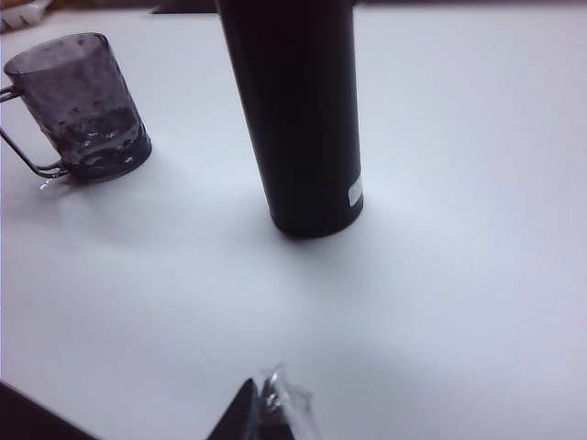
thermos (x, y) - (298,110)
